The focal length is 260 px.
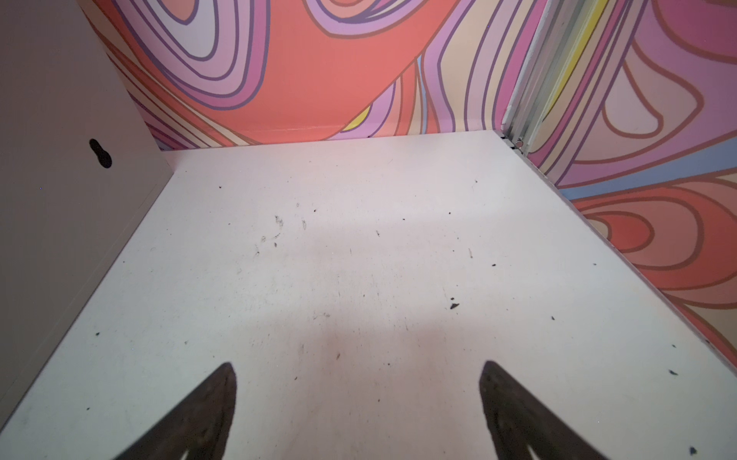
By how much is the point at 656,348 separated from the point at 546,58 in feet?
1.113

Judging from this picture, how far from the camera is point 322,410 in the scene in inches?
6.02

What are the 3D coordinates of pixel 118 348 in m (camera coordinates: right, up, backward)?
(-0.164, -0.078, -0.180)

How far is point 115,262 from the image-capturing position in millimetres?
232

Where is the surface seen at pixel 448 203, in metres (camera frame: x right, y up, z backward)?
(0.102, 0.026, -0.277)

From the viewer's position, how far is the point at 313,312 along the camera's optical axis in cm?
19.5

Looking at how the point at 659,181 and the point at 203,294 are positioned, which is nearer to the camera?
the point at 203,294

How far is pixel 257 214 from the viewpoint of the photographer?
27.2cm

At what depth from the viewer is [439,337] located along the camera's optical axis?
0.180 metres

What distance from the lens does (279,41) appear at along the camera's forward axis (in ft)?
1.083

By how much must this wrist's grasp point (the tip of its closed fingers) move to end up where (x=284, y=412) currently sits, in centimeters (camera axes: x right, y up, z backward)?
(-4.0, -5.1, -5.8)

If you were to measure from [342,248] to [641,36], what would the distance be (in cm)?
35.5

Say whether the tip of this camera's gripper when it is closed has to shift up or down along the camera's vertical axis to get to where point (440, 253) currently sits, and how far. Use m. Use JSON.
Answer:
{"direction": "up", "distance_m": 0.030}

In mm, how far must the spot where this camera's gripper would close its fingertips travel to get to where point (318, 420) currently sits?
79

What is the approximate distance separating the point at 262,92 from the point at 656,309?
460 mm

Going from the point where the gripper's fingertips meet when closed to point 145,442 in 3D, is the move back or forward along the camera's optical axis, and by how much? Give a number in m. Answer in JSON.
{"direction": "back", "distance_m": 0.032}

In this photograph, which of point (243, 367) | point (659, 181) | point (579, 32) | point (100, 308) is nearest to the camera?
point (243, 367)

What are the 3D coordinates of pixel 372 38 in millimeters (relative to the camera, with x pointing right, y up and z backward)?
(25, 233, -335)

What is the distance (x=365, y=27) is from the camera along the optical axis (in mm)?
328

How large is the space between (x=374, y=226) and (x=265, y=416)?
0.166 meters

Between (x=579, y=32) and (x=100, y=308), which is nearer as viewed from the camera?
(x=100, y=308)

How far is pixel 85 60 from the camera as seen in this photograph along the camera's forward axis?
219 millimetres

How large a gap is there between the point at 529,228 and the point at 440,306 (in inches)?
5.12

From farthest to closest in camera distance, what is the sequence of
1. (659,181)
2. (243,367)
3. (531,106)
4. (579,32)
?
(531,106) → (579,32) → (659,181) → (243,367)

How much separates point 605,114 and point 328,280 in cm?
35.9

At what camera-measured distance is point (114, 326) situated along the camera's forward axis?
19.1cm

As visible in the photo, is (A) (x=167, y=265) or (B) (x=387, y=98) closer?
(A) (x=167, y=265)
